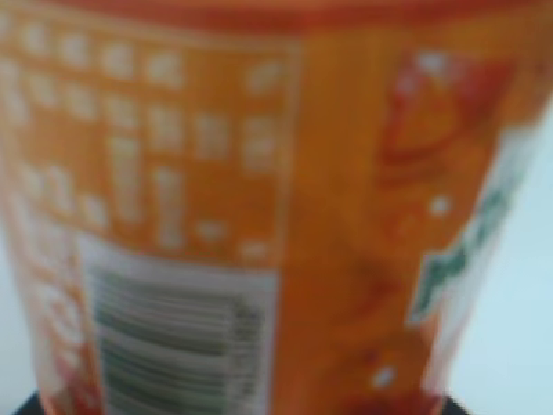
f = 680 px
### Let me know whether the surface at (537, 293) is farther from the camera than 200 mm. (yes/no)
Yes

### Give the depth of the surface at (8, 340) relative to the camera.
20.8 cm

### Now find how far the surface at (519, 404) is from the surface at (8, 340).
15.5 cm

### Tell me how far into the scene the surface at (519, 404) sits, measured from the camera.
20.6 cm

